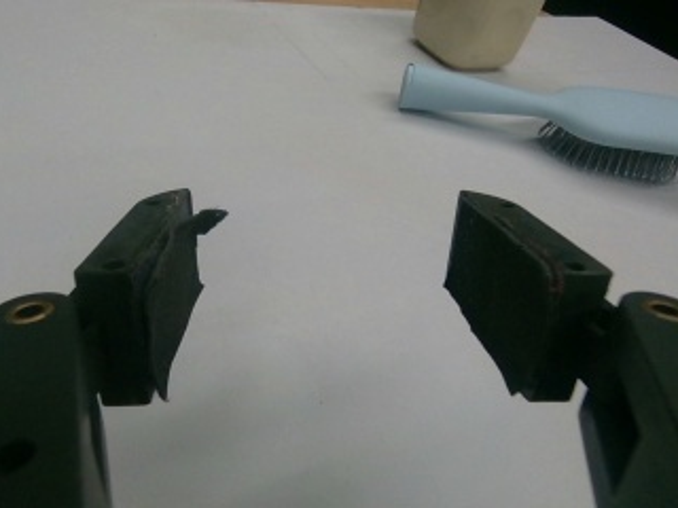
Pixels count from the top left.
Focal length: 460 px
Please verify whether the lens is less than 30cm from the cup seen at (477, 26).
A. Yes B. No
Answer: B. No
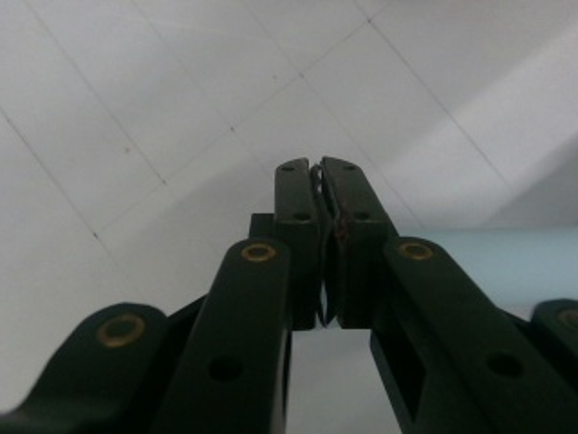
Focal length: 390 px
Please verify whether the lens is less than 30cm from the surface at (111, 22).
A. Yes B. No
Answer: A. Yes
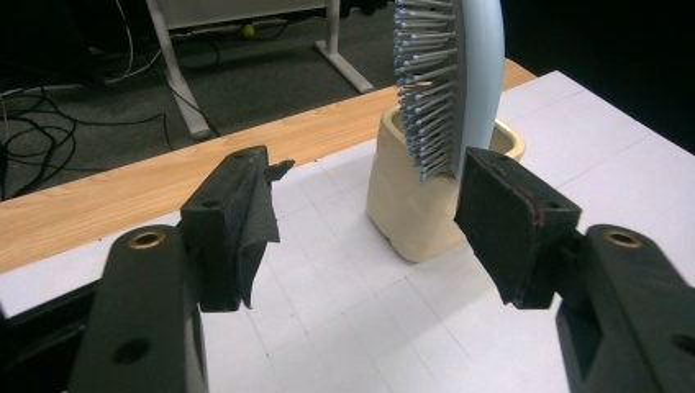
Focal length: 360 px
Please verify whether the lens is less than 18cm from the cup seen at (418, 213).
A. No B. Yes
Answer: A. No
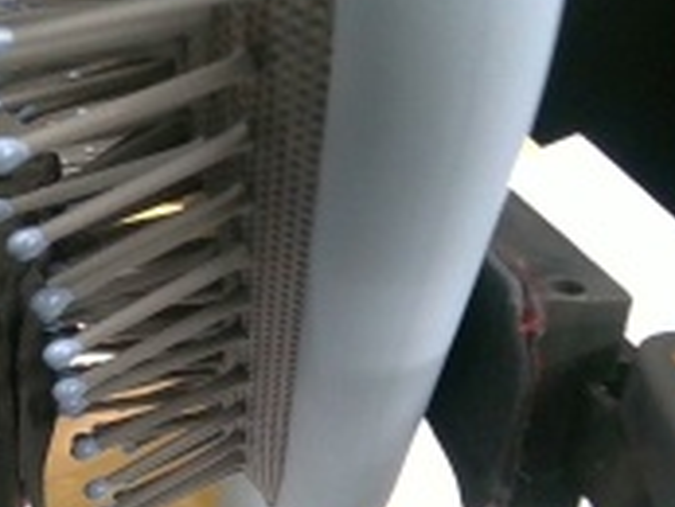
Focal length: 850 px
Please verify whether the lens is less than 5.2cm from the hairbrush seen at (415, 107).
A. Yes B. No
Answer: B. No
